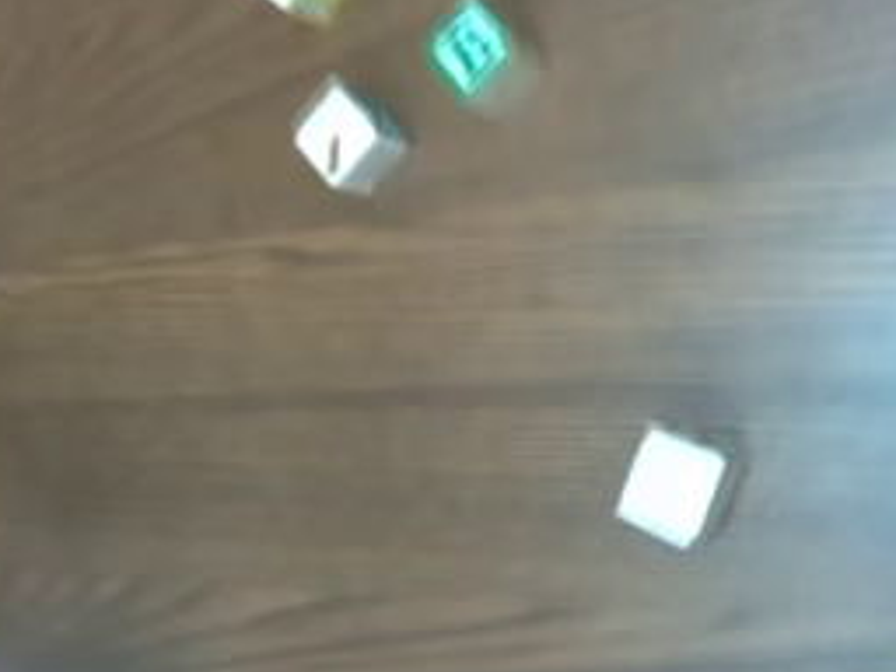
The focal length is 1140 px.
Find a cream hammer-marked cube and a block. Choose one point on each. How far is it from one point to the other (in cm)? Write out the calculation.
Cream hammer-marked cube: pixel (684, 474), depth ≈ 39.6 cm
Block: pixel (351, 138), depth ≈ 46.9 cm
Offset across the image ≈ 17.9 cm
Depth offset = 46.9 − 39.6 = 7.3 cm
Distance = √(offset across the image² + depth offset²) = √(17.9² + 7.3²) = 19.3 cm
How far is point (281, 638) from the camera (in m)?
0.524
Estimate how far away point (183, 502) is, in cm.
55.3
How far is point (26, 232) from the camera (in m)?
0.609
